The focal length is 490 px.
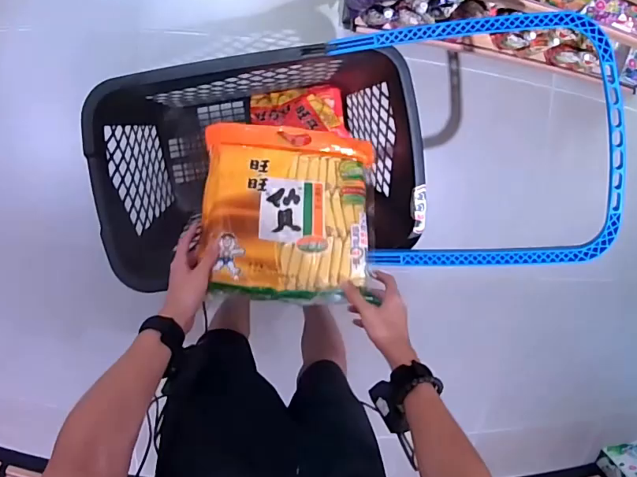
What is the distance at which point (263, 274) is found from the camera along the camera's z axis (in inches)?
26.16

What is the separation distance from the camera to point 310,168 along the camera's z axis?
76.5cm

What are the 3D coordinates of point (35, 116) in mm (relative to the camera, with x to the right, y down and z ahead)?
(-812, -336, 1185)

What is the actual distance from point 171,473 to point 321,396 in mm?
299

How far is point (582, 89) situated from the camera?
3.856 ft

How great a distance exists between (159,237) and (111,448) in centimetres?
69.5

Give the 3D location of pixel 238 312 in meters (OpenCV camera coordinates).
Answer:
(-0.168, 0.156, 1.002)

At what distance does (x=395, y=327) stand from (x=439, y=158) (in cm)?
81.4

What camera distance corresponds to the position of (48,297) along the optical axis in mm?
1349

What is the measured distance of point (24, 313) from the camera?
1.34m

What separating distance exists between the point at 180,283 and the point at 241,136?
0.940 feet

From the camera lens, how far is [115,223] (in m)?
0.82

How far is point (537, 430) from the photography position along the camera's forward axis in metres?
1.62

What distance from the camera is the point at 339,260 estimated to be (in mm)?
697

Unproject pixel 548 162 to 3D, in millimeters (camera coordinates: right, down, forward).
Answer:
(630, -201, 1213)

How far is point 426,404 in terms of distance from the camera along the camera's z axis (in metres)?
0.50
